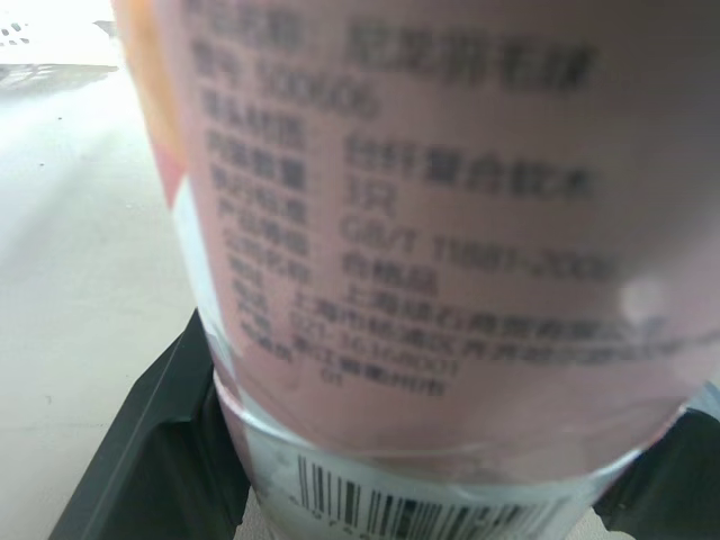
Question: what depth is the surface at (291, 140) at
Answer: Approx. 4.1 centimetres

Question: How far back from the lens is the surface at (510, 189)?
Answer: Approx. 3.9 centimetres

Question: is the surface at (37, 366) closer than 5 centimetres to the camera
Reply YES or NO.
Answer: NO

Question: i need the depth for the surface at (302, 286)
Answer: Approx. 4.8 centimetres

